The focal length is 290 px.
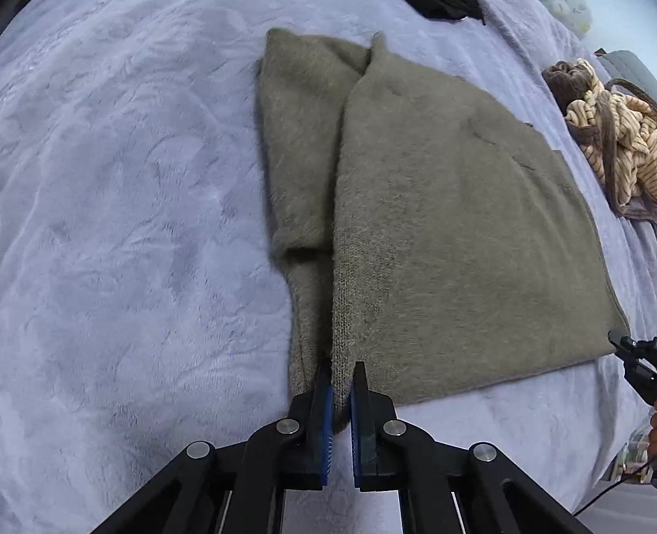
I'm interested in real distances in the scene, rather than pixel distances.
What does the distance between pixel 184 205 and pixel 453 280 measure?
162 millimetres

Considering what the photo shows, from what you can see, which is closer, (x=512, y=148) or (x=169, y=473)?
(x=169, y=473)

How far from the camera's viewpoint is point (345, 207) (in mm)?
152

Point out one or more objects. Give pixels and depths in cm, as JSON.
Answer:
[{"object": "lavender bed", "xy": [107, 211], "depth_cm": 11.9}]

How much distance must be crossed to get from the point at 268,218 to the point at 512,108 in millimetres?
388

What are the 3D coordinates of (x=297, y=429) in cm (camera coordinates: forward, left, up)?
(7.1, 0.9, -4.5)

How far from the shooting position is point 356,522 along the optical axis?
0.114 meters

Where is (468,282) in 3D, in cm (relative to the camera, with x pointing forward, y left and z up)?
(17.0, -9.1, -0.9)

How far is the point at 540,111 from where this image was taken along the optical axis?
0.363 metres

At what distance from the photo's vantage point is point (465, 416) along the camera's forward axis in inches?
6.10

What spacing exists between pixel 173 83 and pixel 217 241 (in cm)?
12.0

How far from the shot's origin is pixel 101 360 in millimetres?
102

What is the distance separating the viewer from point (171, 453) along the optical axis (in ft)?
0.335

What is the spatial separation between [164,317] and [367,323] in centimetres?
10.1

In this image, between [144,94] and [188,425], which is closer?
[188,425]

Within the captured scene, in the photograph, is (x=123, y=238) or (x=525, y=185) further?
(x=525, y=185)

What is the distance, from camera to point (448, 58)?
0.274 metres

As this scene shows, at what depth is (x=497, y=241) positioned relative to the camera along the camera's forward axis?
0.635 feet
